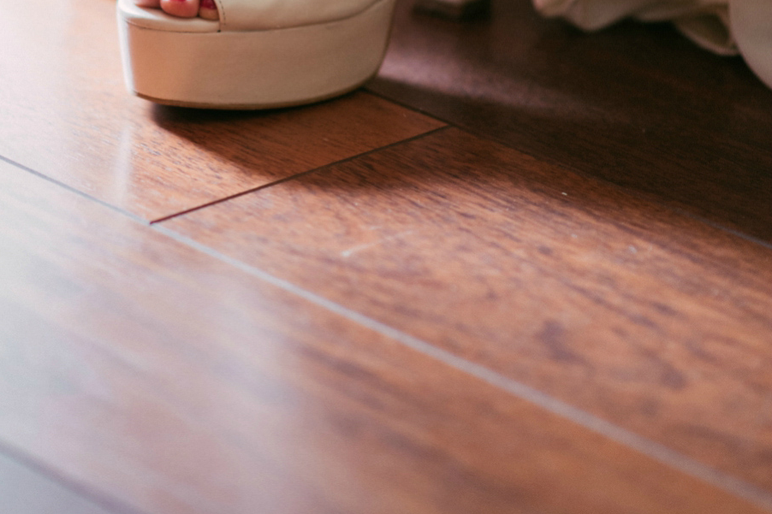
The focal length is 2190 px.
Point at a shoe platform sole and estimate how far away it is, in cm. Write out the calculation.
Position in the image: (250, 58)
Edges: (123, 61), (382, 55)
Span in pixels = sqrt((382 - 123)^2 + (61 - 55)^2) = 259 px
Physical span ≈ 12.3 cm
Depth = focal length * physical span / span in pixels = 2190 * 12.3 / 259 = 104.0 cm
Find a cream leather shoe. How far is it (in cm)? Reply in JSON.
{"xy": [258, 6], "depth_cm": 103.6}
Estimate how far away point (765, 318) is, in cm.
92.1
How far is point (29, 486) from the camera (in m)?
0.78
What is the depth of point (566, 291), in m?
0.92
